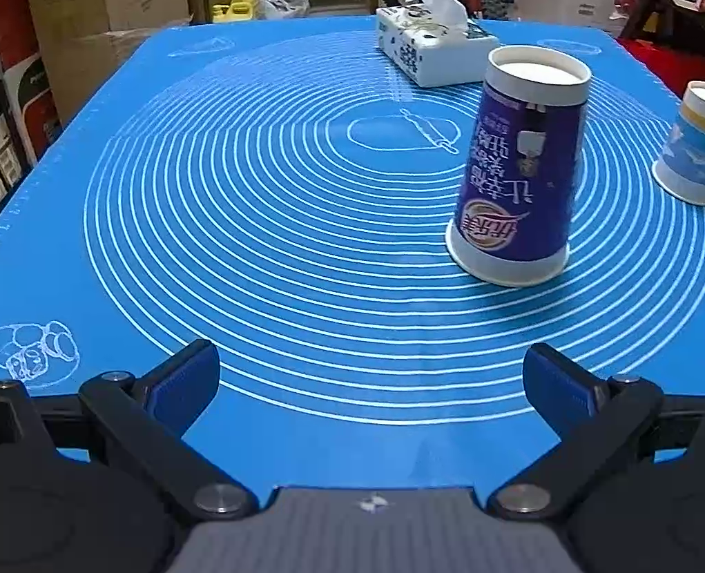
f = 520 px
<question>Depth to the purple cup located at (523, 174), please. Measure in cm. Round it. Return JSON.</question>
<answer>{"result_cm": 25}</answer>
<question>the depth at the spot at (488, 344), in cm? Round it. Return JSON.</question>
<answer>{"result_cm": 27}</answer>
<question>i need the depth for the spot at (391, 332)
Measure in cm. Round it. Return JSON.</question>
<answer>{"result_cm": 28}</answer>
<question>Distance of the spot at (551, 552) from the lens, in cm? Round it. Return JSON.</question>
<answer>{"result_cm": 5}</answer>
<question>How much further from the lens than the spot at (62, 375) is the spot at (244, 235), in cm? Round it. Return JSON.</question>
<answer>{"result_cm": 8}</answer>
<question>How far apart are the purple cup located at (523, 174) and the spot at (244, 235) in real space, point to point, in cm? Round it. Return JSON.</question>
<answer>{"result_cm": 18}</answer>
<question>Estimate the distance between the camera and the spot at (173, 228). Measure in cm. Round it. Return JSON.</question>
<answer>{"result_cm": 34}</answer>
